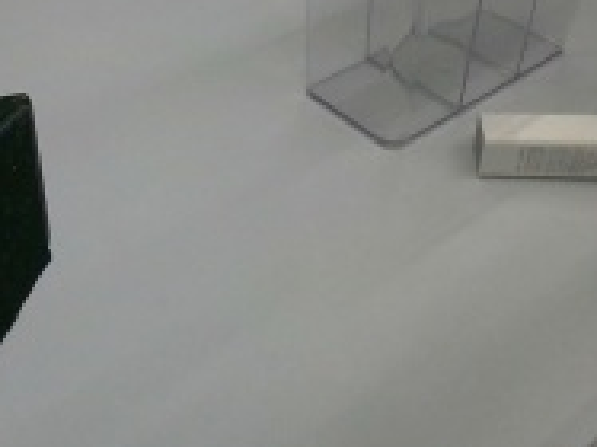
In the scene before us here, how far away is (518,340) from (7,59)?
0.925ft

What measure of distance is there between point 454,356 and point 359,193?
3.14 inches

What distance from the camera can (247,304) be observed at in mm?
239

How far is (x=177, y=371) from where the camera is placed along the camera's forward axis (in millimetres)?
221

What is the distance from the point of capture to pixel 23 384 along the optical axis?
0.217 meters

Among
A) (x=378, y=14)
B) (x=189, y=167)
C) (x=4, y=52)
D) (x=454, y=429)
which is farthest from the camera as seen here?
(x=4, y=52)

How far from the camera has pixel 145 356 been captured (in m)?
0.225

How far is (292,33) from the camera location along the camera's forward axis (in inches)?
14.42

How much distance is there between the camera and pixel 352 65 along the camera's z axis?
11.41 inches

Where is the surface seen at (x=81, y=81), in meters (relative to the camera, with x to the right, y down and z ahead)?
(-0.107, -0.070, 0.335)

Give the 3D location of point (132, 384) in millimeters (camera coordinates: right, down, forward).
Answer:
(-51, 49, 217)

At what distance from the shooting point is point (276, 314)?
9.30 inches

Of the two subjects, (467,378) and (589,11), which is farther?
(589,11)

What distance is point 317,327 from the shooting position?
23.3 centimetres

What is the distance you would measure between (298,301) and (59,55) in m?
0.203

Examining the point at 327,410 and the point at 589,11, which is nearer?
the point at 327,410

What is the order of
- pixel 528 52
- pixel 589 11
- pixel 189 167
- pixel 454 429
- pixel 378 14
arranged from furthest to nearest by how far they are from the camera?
pixel 589 11, pixel 528 52, pixel 189 167, pixel 378 14, pixel 454 429

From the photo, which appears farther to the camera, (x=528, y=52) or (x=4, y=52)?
(x=4, y=52)

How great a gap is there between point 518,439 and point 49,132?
22.7cm

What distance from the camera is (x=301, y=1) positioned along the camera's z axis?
0.391 metres

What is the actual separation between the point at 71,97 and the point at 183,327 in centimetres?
15.1

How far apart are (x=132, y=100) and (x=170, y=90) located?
19mm

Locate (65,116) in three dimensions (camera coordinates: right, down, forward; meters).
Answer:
(-0.108, -0.050, 0.316)
